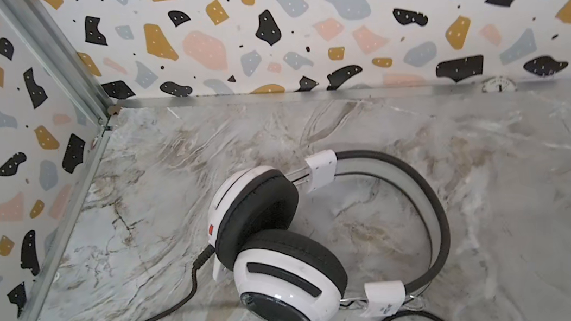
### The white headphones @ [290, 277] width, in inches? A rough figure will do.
6 inches

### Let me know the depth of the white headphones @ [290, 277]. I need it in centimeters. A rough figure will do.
28 centimeters

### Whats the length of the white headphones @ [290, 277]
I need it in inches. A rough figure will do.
9 inches

